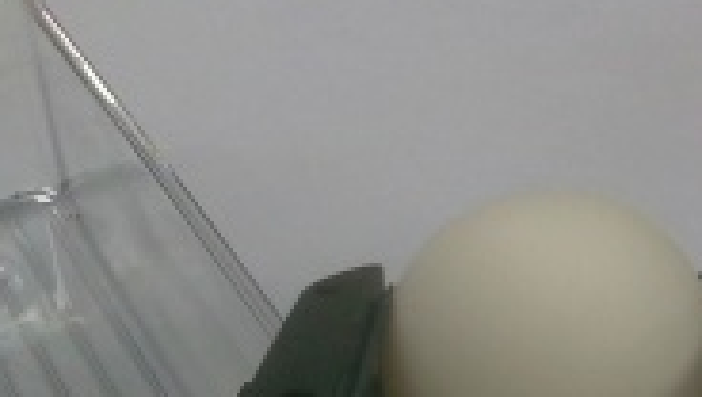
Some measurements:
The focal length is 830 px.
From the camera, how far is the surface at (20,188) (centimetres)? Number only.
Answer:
26.2
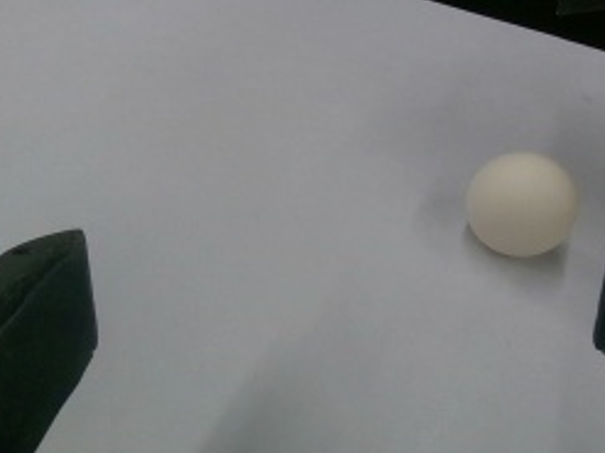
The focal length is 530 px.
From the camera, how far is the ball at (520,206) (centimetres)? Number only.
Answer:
19.3
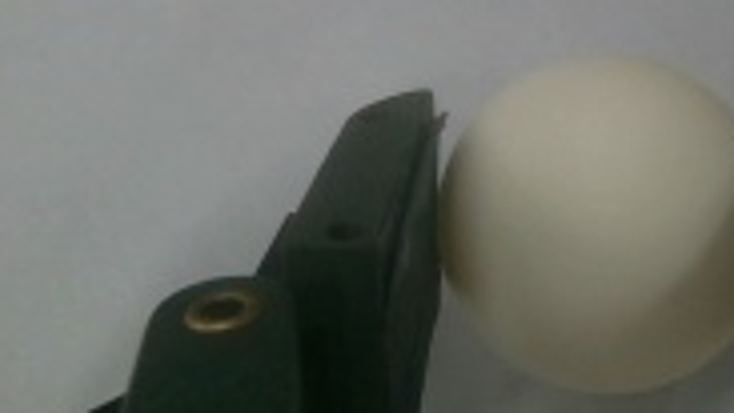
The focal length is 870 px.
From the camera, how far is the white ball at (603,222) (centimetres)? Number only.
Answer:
7.7
